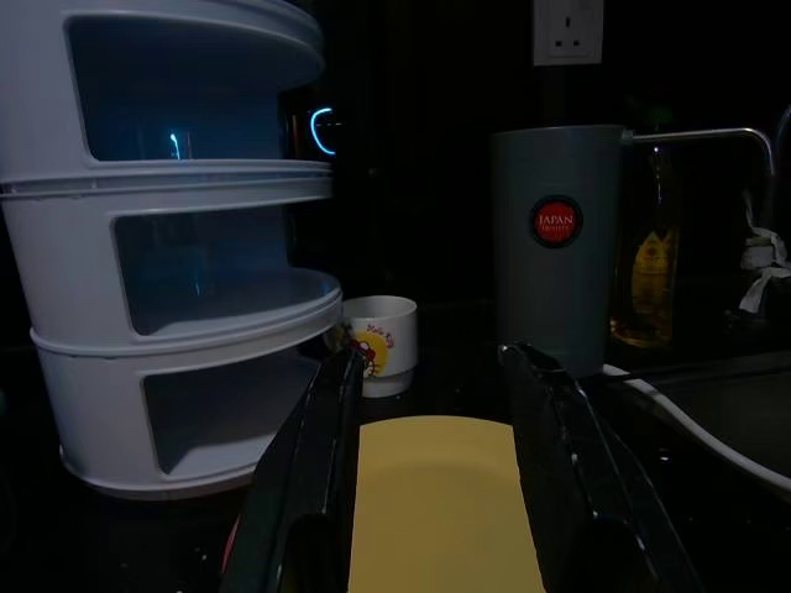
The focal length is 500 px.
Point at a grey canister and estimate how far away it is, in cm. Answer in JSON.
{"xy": [556, 176], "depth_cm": 44.4}
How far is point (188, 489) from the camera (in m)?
0.347
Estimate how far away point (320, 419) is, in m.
0.080
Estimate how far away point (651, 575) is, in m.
0.061
